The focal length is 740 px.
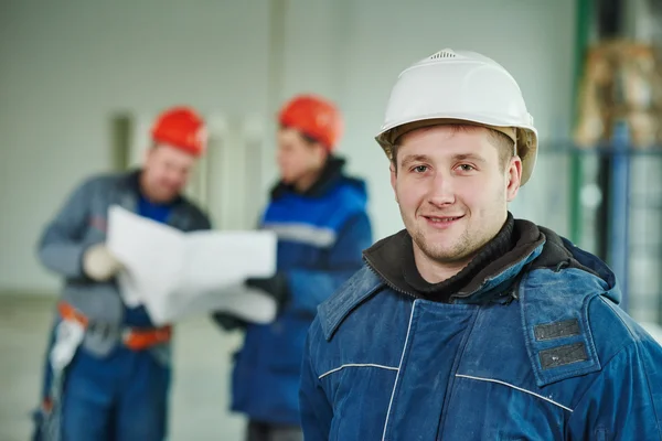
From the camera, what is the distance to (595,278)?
131 centimetres

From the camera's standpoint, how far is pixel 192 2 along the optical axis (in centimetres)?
817

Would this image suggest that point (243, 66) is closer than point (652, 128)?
No

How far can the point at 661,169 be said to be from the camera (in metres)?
6.93

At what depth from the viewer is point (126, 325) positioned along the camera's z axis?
2975 millimetres

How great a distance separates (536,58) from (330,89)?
212cm

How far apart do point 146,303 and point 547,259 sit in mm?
1933

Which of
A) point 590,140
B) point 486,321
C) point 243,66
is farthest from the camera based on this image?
point 243,66

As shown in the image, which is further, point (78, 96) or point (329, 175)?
point (78, 96)

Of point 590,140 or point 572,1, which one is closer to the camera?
point 590,140

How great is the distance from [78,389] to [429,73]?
2.13 meters

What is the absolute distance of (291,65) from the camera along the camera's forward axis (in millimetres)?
7973

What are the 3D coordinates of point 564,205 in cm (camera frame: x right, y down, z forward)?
(228, -15, 726)

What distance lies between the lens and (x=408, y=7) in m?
7.69

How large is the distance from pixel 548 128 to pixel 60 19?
544 centimetres

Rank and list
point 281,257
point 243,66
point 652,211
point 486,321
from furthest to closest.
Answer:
point 243,66 → point 652,211 → point 281,257 → point 486,321

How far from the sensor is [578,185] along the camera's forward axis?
7.13 meters

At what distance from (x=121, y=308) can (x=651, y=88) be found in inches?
190

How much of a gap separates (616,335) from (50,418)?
251 centimetres

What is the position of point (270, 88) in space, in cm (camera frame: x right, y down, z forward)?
(-66, -145, 816)

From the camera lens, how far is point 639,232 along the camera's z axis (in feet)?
23.0

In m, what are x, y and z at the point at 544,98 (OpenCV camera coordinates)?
(2.10, -1.20, 7.33)

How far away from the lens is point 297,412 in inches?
114
